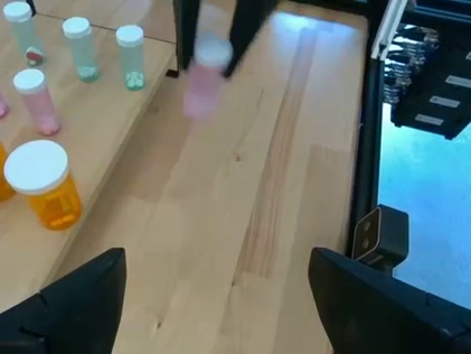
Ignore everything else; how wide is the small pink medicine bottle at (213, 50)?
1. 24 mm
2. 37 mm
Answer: 1
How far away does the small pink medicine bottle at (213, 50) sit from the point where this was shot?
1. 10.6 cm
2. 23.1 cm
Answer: 2
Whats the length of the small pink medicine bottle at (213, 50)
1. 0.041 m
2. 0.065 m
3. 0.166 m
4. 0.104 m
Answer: 2
